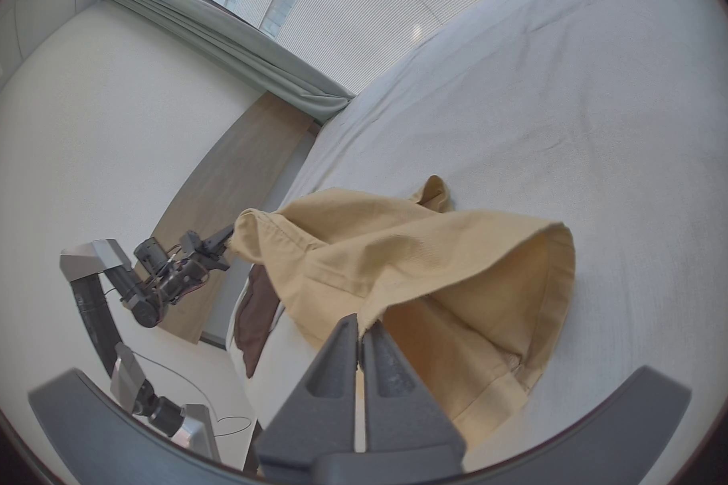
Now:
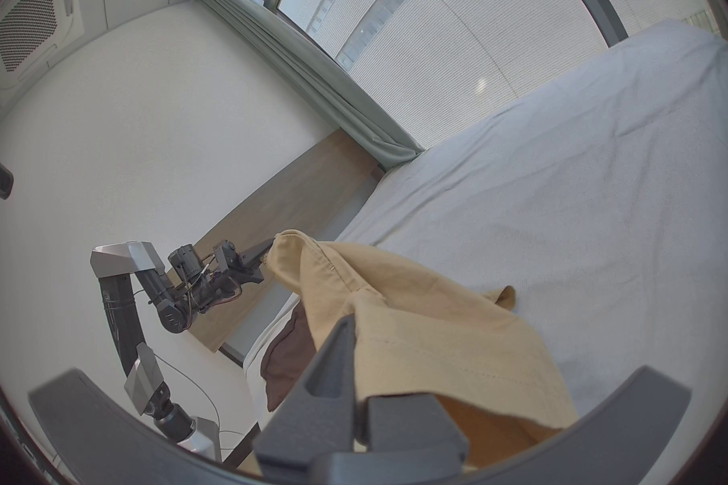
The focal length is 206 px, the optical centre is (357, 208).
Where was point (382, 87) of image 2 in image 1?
[303, 40]
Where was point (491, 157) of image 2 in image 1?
[411, 82]
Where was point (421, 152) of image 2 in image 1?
[353, 98]
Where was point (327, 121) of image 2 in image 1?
[252, 88]
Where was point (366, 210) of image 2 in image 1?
[307, 165]
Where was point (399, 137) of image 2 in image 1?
[329, 87]
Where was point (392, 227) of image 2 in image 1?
[328, 170]
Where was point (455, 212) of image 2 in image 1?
[380, 137]
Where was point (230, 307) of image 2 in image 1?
[197, 294]
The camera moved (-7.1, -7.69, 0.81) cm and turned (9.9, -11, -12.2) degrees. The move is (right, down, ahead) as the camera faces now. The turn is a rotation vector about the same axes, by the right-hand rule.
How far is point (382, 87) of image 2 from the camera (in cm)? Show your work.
Match in image 1: (303, 40)
Lens distortion: too large to triangulate
Depth ≈ 121.4 cm
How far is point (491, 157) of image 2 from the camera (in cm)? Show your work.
Match in image 1: (411, 82)
Lens distortion: too large to triangulate
Depth ≈ 56.2 cm
